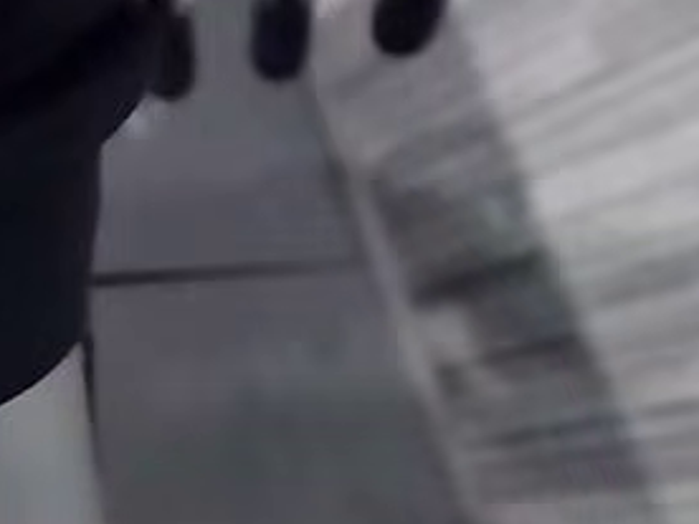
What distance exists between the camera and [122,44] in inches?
2.48

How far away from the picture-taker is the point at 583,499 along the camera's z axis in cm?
66.1

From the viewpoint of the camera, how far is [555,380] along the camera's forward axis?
658 millimetres

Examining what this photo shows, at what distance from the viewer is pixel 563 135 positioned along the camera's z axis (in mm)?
621

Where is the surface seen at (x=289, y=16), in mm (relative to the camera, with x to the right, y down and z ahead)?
(-12, -52, 157)

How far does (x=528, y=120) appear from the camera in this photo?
0.634 meters

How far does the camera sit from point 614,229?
2.007ft

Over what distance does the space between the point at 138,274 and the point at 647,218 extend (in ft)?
1.301

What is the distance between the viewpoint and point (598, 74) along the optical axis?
0.597 meters

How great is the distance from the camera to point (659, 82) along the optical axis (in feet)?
1.887

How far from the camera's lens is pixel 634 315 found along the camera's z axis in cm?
61.4

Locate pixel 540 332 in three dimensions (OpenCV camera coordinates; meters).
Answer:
(0.149, 0.053, 0.659)

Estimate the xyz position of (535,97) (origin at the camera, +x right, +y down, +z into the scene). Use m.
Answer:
(0.145, -0.133, 0.628)

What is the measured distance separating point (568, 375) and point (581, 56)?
24.8 centimetres

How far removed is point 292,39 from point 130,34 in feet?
0.350
